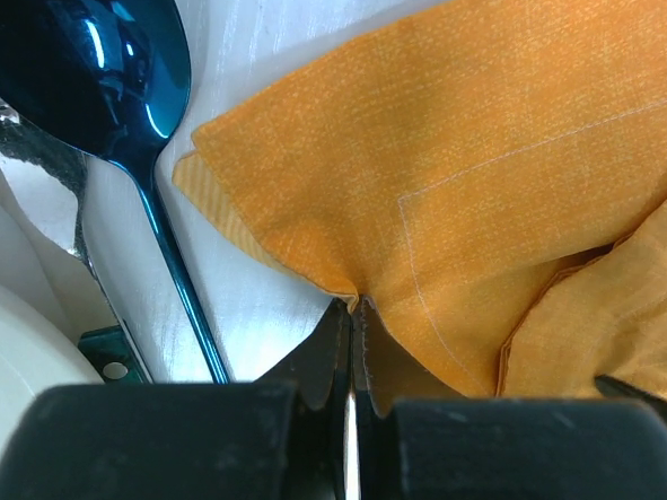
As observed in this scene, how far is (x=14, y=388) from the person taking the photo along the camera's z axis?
5.03 inches

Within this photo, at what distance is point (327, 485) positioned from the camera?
64 millimetres

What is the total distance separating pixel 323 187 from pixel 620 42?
86 millimetres

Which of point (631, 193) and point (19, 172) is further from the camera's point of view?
point (631, 193)

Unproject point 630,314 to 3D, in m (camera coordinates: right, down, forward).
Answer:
(0.103, 0.022, 0.148)

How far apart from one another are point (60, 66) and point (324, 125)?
0.190 feet

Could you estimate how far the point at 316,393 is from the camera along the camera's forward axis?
0.071 meters

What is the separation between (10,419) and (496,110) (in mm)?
166

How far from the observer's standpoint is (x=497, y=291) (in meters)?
0.144

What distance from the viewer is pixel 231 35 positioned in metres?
0.099

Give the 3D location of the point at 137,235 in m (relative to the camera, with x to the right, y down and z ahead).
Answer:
(-0.052, -0.004, 0.118)

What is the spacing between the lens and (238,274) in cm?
13.1

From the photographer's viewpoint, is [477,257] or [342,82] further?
[477,257]

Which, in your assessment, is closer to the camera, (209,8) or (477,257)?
(209,8)

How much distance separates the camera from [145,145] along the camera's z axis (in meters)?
0.106

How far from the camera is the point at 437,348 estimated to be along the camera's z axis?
14.8 centimetres

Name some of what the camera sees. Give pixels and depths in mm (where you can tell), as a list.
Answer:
- mat [457,159]: 121 mm
- dark teal spoon [106,58]: 94 mm
- white plate [16,351]
